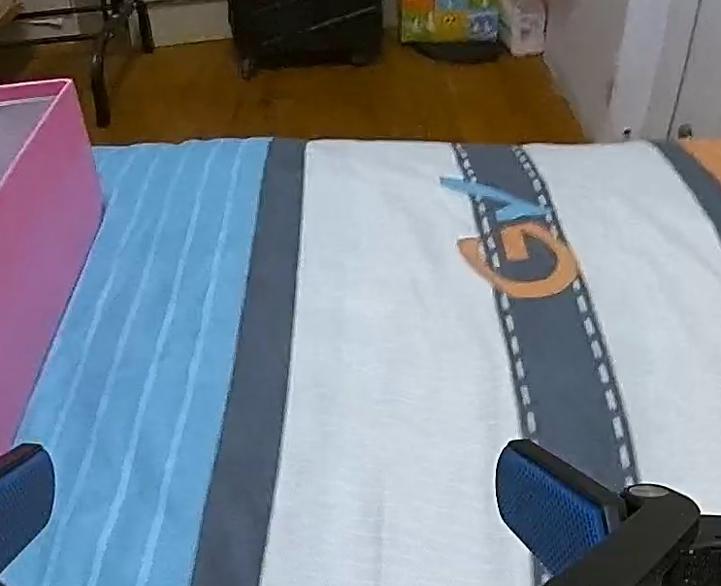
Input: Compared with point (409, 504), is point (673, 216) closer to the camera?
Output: Nope
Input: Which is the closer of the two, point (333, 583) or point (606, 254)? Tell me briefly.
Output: From the camera's viewpoint, the closer of point (333, 583) and point (606, 254) is point (333, 583).
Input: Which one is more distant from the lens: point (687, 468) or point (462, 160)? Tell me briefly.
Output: Out of point (687, 468) and point (462, 160), the one further from the camera is point (462, 160).
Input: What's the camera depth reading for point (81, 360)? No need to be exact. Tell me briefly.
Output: The distance between the lens and point (81, 360) is 41 centimetres.
